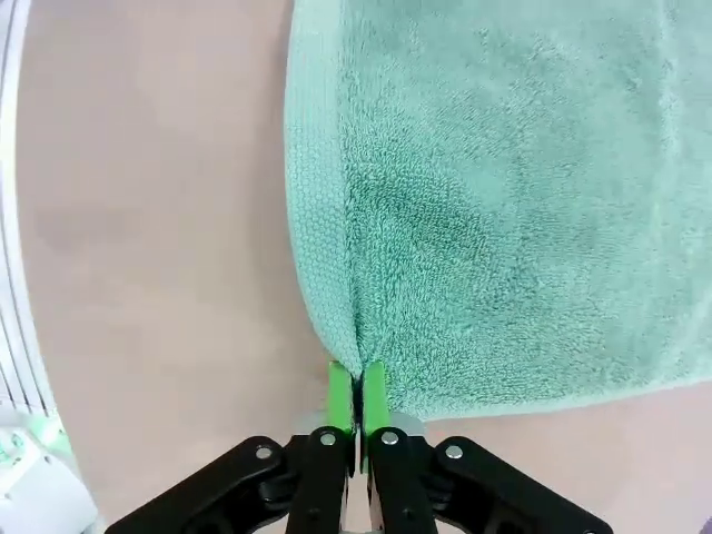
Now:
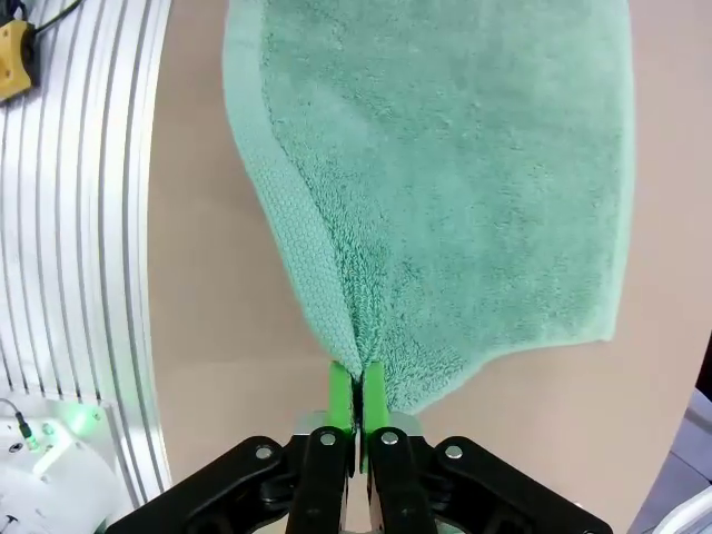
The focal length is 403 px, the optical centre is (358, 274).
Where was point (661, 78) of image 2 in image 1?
out of view
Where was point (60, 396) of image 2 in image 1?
[28, 407]
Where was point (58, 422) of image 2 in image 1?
[26, 433]
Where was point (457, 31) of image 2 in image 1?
out of view
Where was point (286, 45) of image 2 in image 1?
out of view
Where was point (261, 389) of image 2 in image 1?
[179, 450]
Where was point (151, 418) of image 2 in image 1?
hidden
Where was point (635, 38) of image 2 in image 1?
out of view
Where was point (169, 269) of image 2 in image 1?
[48, 294]
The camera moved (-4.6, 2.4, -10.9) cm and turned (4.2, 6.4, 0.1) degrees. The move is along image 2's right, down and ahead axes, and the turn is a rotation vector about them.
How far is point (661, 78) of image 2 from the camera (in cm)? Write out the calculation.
In image 1: out of view, so can't triangulate
Estimated depth ≈ 27.4 cm
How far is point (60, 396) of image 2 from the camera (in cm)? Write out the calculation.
In image 1: (28, 407)
Lens distortion: too large to triangulate
Estimated depth ≈ 38.4 cm
